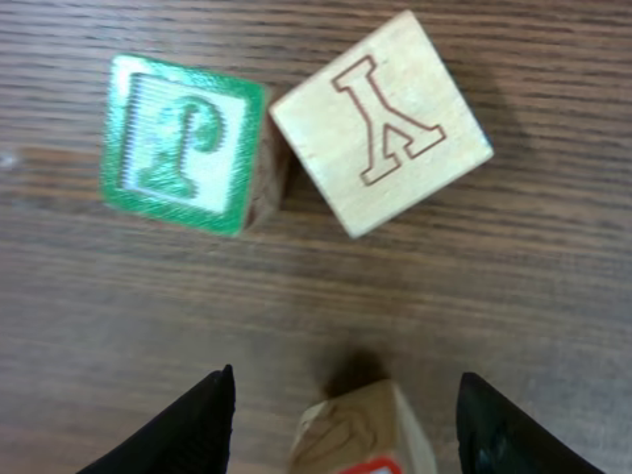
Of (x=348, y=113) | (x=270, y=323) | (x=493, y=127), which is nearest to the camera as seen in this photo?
(x=348, y=113)

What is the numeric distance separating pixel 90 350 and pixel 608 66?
0.522 feet

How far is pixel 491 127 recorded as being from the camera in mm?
100

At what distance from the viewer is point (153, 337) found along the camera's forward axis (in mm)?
129

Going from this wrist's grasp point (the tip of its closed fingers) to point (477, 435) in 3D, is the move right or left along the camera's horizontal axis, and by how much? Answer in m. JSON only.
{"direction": "right", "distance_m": 0.024}

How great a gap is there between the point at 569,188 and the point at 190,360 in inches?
4.46

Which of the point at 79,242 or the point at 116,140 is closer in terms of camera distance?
the point at 116,140

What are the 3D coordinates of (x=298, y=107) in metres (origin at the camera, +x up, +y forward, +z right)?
(0.023, 0.077, -0.003)

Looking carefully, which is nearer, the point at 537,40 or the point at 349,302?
the point at 537,40

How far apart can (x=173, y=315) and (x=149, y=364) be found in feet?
0.061

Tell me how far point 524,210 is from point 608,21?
4.5 centimetres

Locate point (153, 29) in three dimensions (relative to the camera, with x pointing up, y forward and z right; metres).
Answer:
(0.052, 0.108, -0.040)

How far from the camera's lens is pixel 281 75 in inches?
4.17

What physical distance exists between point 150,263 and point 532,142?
0.347 feet

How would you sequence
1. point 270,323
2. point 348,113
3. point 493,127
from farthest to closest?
point 270,323 → point 493,127 → point 348,113

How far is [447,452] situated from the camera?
0.121m

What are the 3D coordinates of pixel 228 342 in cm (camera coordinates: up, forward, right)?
(-3.0, 12.5, -2.5)

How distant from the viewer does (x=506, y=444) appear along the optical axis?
0.213 ft

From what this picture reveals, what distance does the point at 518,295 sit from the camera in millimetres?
108

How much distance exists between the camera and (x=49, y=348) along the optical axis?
0.446 ft

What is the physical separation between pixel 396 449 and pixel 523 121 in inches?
3.16

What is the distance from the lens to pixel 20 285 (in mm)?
132

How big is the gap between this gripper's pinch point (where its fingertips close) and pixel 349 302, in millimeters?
27

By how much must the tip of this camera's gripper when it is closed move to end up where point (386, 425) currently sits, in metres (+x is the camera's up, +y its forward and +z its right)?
(-0.009, 0.004, 0.010)

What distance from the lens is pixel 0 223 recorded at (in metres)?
0.129

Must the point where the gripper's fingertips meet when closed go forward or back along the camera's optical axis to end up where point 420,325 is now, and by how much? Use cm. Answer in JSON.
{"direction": "forward", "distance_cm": 1.9}

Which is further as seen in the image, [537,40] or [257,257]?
[257,257]
